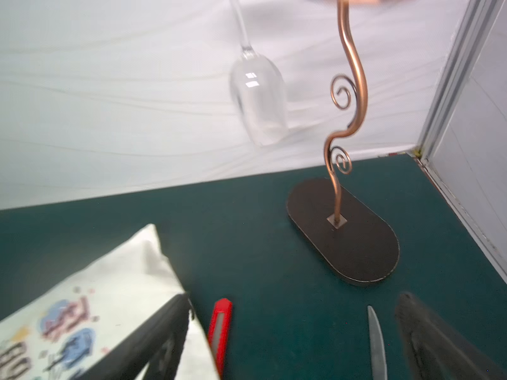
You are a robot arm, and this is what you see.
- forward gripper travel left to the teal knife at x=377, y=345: 99 millimeters
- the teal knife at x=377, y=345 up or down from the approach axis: down
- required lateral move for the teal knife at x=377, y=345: right
